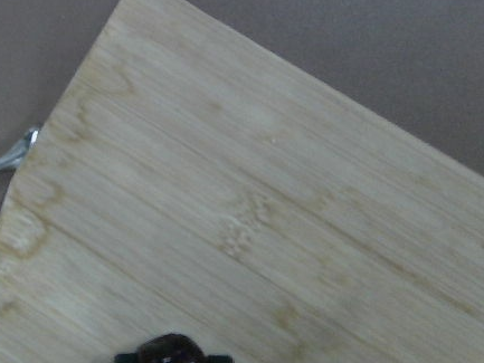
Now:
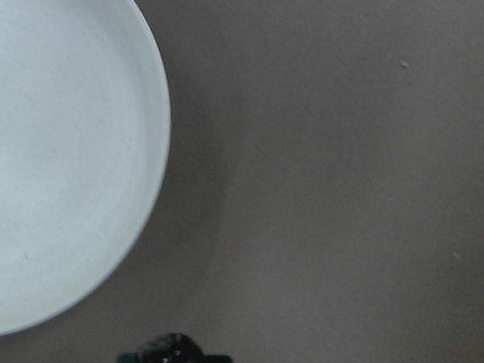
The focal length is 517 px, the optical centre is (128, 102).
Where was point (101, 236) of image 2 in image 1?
out of view
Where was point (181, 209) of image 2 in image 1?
out of view
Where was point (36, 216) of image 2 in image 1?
out of view
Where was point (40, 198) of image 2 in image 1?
out of view
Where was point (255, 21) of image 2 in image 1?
out of view
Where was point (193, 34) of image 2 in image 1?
out of view
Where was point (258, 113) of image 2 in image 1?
out of view
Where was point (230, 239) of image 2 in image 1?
out of view
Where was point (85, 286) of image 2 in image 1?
out of view
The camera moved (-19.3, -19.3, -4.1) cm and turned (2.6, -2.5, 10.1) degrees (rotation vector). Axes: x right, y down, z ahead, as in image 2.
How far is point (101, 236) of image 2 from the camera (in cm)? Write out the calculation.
Match in image 1: out of view, so can't triangulate
Depth by eye ≈ 25.1 cm
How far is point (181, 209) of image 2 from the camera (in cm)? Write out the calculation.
Match in image 1: out of view, so can't triangulate
Depth by eye ≈ 26.0 cm
